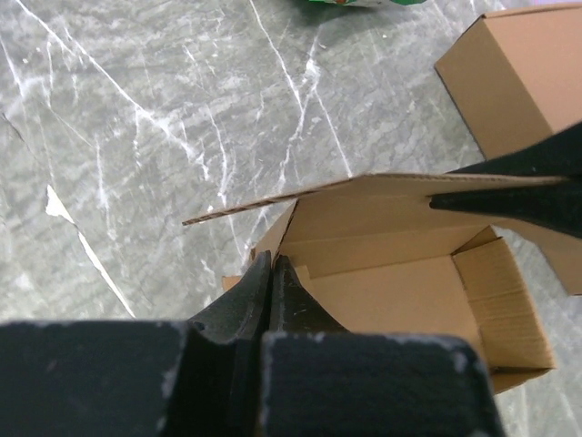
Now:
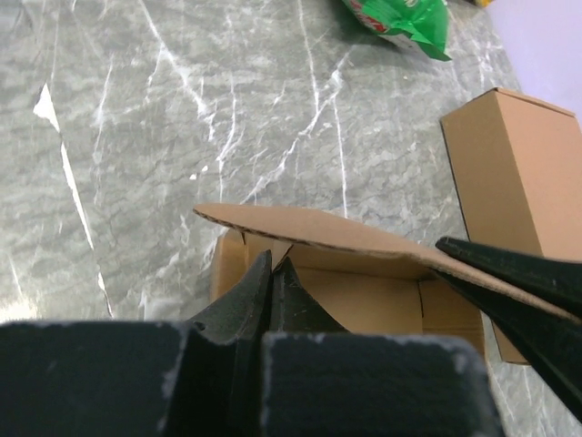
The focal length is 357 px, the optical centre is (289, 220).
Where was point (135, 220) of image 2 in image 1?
[163, 279]
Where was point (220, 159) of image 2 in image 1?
[221, 194]
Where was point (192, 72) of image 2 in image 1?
[171, 120]
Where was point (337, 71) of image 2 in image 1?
[311, 60]
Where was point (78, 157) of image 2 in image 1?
[96, 240]
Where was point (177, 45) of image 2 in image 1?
[149, 99]
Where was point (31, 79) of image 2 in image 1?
[36, 185]
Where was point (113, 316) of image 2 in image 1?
hidden
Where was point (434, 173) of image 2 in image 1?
[442, 125]
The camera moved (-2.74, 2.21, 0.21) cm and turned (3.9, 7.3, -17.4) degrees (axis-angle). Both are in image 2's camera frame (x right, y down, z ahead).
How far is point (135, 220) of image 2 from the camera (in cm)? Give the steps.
Match in image 1: (163, 279)
Lens distortion: small
Without the rotation = (163, 279) rotated by (-3.9, -7.3, 17.4) degrees = (91, 258)
Parallax in x = 91 - 135 = -44 px
Pixels from centre = 91 - 289 = -198 px
Depth = (focal length · move right - pixels from centre · move ahead) / parallax = (357 · (-2.74) - (-198) · 0.21) / (-44) = (-978.18 - (-41.58)) / (-44) = -936.6 / (-44) = 21.3 cm
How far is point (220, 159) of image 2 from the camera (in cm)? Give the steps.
Match in image 1: (221, 194)
Lens distortion: small
Without the rotation = (221, 194) rotated by (-3.9, -7.3, 17.4) degrees = (181, 191)
Parallax in x = 181 - 220 = -39 px
Pixels from centre = 181 - 289 = -108 px
Depth = (focal length · move right - pixels from centre · move ahead) / parallax = (357 · (-2.74) - (-108) · 0.21) / (-39) = (-978.18 - (-22.68)) / (-39) = -955.5 / (-39) = 24.5 cm
